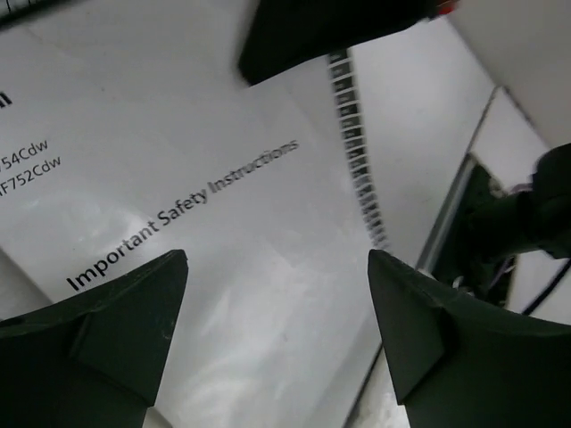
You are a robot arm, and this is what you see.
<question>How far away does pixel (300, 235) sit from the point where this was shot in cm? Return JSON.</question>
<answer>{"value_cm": 27.5}</answer>
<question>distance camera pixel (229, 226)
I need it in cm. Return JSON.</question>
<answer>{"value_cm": 24.7}</answer>
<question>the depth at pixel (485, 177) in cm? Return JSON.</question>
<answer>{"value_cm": 43.6}</answer>
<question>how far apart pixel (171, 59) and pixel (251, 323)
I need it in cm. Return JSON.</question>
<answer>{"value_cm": 20.2}</answer>
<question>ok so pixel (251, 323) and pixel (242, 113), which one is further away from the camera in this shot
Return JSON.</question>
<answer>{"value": "pixel (242, 113)"}</answer>
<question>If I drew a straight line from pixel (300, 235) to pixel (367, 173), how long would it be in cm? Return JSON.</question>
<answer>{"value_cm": 10.7}</answer>
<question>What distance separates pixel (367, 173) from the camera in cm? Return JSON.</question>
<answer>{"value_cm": 33.5}</answer>
